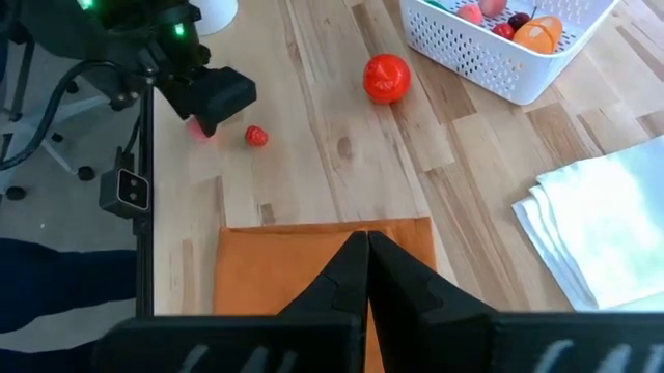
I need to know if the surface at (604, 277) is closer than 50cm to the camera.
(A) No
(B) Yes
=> B
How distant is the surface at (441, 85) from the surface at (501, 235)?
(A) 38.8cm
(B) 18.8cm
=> B
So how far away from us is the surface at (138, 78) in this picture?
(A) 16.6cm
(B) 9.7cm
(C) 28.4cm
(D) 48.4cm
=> C
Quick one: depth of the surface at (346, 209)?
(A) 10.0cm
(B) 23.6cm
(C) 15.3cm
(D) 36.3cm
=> D
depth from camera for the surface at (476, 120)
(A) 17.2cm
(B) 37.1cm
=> B
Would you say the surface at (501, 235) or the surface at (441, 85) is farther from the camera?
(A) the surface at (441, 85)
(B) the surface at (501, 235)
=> A
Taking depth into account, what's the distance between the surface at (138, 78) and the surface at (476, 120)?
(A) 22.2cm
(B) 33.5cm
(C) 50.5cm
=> B
